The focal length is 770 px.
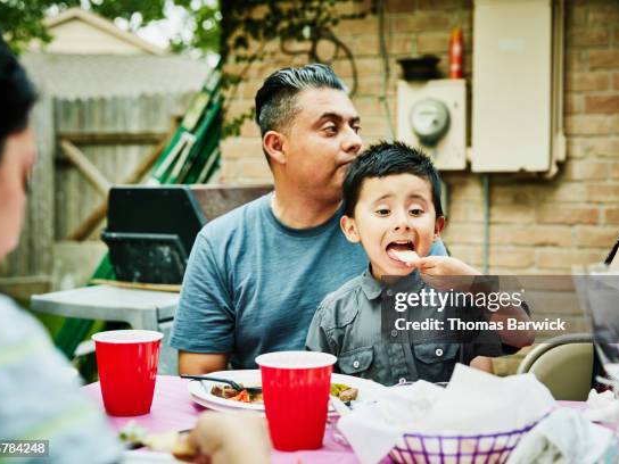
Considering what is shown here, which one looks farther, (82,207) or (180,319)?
(82,207)

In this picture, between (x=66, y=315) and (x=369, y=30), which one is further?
(x=369, y=30)

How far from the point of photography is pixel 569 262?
3307mm

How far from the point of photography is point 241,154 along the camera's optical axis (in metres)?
3.78

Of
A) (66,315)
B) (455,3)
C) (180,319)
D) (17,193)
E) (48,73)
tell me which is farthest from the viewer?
(48,73)

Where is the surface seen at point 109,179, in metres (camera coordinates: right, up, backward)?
(-1.92, 0.51, -7.37)

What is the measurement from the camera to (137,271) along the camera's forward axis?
123 inches

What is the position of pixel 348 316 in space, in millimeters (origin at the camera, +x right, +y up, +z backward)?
(87, -187, -1685)

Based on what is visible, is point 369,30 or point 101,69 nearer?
point 369,30

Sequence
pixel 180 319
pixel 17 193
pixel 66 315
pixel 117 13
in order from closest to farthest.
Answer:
pixel 17 193
pixel 180 319
pixel 66 315
pixel 117 13

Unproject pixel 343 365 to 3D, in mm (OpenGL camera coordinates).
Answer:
(71, -282, -1615)

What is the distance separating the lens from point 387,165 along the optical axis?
1.69 meters

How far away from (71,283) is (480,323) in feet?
21.9

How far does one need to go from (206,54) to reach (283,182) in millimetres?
15345

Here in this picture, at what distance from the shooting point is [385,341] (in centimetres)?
163

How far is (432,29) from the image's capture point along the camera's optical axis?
3.48 metres

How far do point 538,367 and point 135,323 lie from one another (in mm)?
1427

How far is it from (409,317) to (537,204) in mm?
1918

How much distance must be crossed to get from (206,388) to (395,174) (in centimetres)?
64

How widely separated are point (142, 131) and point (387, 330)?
624cm

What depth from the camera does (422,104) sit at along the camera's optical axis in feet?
11.2

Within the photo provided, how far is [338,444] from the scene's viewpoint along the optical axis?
110 centimetres

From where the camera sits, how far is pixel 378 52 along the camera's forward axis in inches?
140
